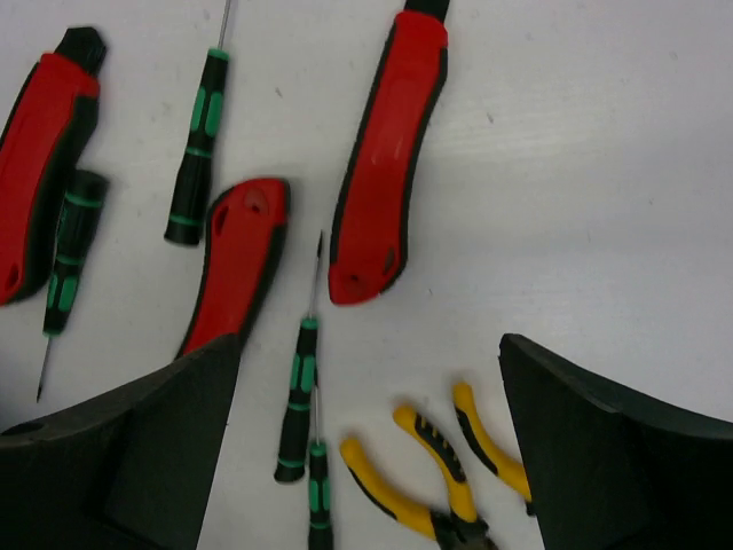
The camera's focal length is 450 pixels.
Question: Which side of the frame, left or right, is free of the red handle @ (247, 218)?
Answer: right

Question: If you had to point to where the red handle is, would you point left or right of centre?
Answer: left

